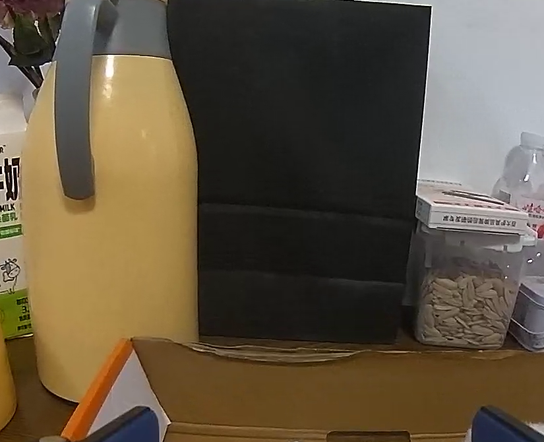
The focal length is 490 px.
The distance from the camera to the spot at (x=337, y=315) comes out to 45.5 centimetres.
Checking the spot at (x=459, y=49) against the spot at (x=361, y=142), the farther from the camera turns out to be the spot at (x=459, y=49).
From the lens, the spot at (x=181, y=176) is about 33.7 centimetres away.
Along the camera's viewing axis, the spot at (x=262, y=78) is 43.3 centimetres out.
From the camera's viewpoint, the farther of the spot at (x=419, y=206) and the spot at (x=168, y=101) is the spot at (x=419, y=206).
